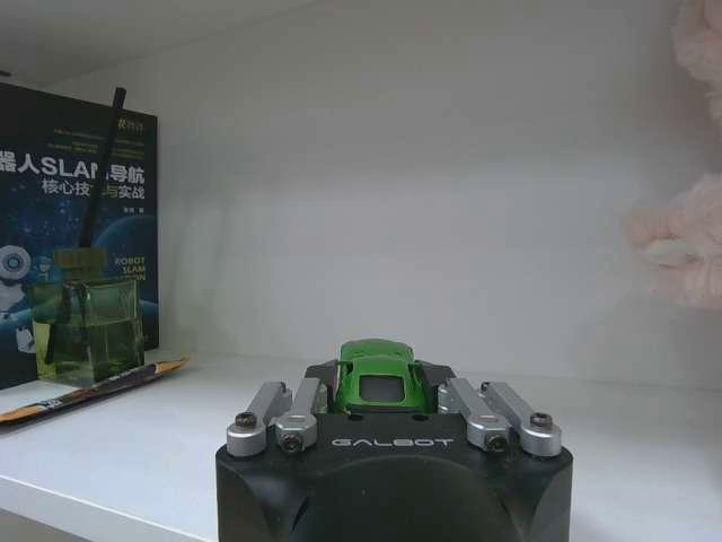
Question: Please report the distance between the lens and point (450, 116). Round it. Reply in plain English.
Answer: 0.35m.

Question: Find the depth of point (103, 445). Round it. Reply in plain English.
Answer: Estimated at 0.25m.

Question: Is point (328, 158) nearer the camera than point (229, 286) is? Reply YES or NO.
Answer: YES.

